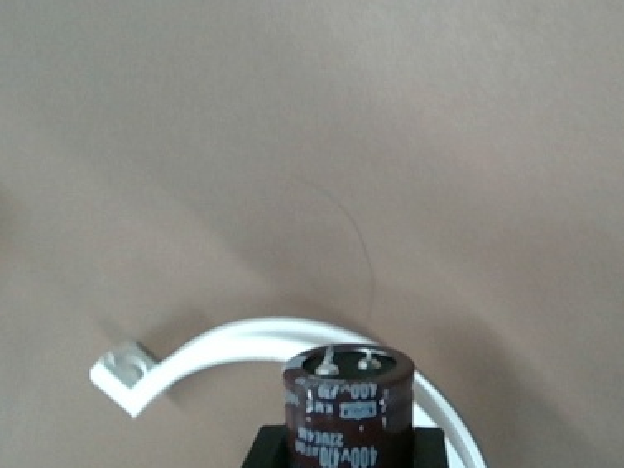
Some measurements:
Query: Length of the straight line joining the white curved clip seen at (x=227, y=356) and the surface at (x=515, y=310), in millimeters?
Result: 107 mm
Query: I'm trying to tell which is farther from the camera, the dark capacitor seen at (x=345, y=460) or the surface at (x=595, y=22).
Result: The surface at (x=595, y=22)
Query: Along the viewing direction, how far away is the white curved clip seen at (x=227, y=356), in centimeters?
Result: 24.3 cm
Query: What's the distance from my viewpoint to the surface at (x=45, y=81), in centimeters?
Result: 27.7 cm
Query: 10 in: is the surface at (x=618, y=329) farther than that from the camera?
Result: No
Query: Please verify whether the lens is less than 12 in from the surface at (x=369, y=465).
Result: Yes
